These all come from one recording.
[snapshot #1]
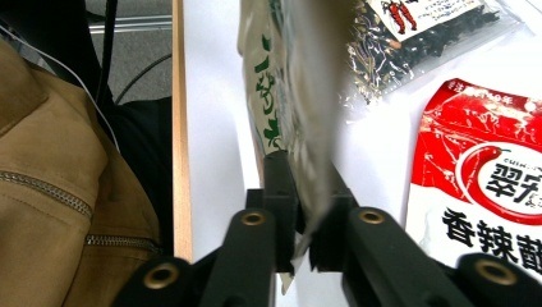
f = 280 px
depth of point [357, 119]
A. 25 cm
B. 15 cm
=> A.
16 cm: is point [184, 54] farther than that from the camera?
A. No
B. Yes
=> B.
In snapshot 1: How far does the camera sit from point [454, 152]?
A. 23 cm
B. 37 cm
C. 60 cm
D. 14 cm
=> A.
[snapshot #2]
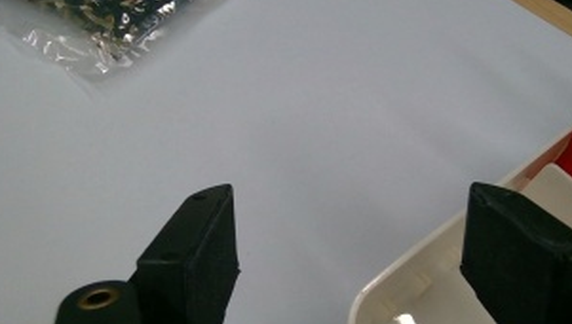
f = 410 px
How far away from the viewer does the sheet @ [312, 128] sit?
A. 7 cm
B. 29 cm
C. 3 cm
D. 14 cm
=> B.
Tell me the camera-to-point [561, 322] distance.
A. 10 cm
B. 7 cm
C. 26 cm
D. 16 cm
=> B.
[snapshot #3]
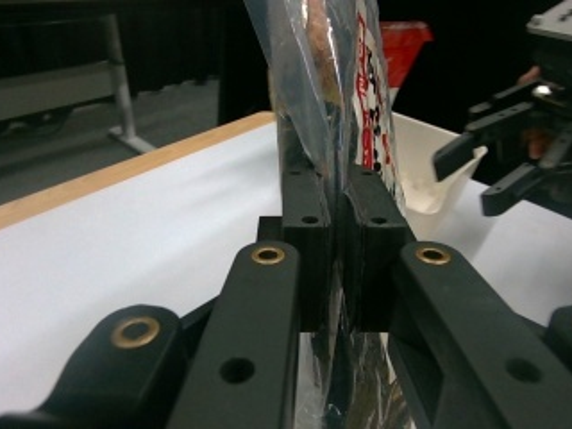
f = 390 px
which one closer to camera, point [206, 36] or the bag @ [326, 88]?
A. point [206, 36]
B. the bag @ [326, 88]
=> B.
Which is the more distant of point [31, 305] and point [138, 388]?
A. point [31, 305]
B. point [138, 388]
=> A.
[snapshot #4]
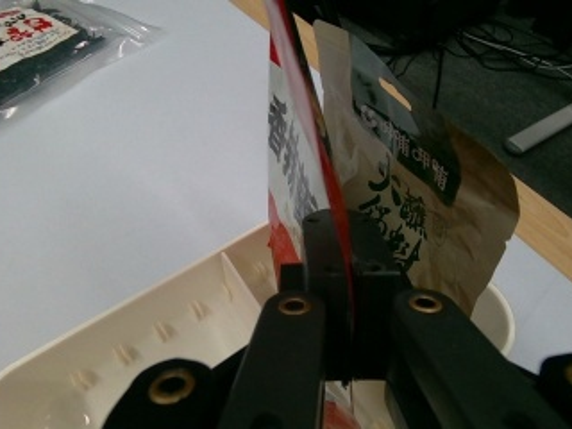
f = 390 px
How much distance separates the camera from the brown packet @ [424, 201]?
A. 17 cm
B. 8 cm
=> A.
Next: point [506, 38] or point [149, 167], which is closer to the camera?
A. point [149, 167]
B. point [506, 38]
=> A.
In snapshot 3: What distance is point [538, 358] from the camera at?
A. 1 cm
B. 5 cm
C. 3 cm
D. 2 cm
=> B.
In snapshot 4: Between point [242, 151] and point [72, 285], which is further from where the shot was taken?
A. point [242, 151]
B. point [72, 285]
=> A.
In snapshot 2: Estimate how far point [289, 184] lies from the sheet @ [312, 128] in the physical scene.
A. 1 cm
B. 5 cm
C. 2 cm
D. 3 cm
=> B.
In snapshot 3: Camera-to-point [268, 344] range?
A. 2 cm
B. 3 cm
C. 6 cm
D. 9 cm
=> C.
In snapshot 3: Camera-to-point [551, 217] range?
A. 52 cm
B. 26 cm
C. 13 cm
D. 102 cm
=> A.
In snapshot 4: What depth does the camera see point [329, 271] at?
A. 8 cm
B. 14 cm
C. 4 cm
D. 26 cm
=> A.
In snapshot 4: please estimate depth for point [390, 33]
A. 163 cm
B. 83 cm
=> A.
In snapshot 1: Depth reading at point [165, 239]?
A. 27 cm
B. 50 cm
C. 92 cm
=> A.
